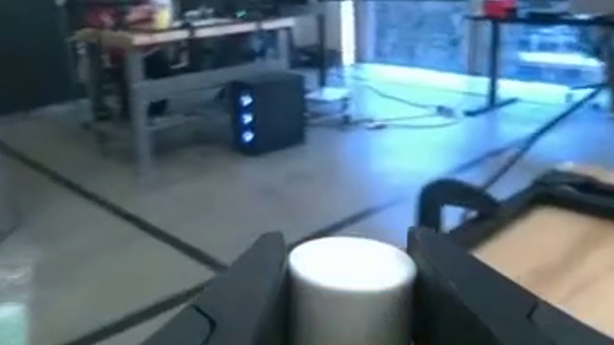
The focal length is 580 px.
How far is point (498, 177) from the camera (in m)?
2.977
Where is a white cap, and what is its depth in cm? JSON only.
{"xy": [351, 273], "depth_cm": 9.1}
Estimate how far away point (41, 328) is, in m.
2.034
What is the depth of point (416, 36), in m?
5.390
